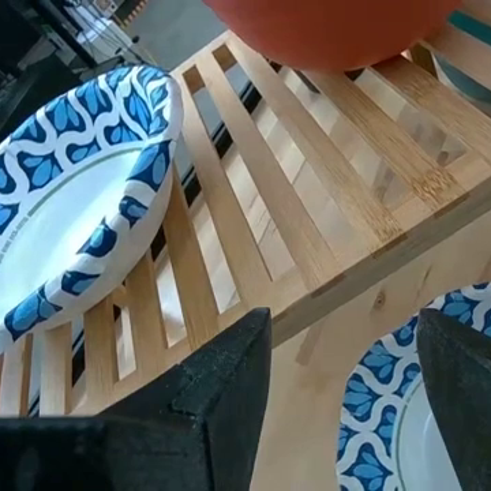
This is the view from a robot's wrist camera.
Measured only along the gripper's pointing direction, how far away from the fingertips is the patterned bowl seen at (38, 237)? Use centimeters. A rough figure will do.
16 centimetres
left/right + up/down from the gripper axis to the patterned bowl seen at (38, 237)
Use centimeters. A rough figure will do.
left 18 centimetres; down 3 centimetres
